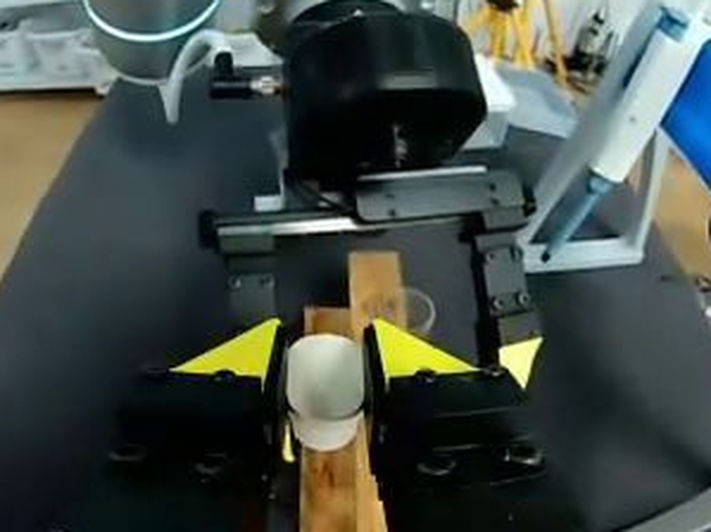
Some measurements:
In camera coordinates, the spot at x=117, y=366 has a depth of 37.1 centimetres.
In camera coordinates, the spot at x=27, y=100 has a depth of 191.2 centimetres.
In camera coordinates, the spot at x=417, y=81 has a depth of 14.0 centimetres.
In camera coordinates, the spot at x=317, y=457 has a depth of 32.7 centimetres.
In camera coordinates, the spot at x=150, y=350 has a depth of 38.7 centimetres.
In camera coordinates, the spot at x=115, y=326 has a depth of 39.7 centimetres.
